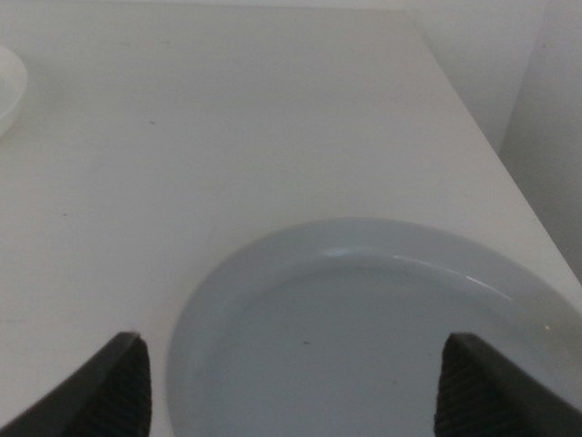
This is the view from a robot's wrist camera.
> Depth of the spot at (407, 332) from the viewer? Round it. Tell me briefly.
Looks like 12 inches.
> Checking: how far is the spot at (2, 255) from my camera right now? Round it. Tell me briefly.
Approximately 12 inches.
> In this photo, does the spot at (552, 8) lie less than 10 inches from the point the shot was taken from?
no
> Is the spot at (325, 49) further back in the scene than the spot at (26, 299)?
yes
